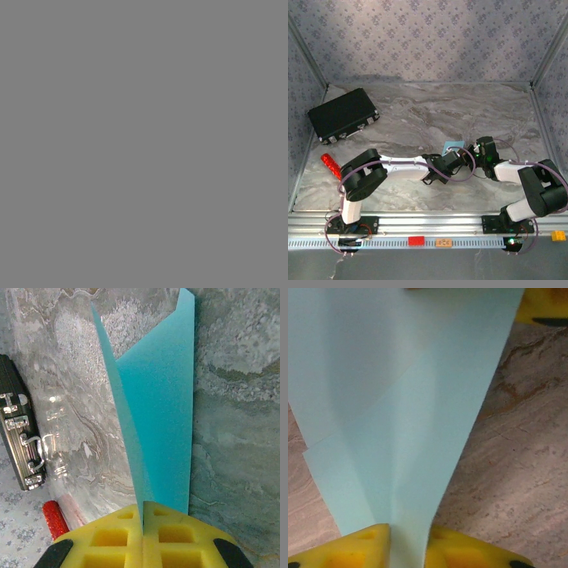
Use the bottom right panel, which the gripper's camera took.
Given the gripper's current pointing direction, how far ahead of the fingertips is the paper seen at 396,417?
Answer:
Approx. 2.6 centimeters
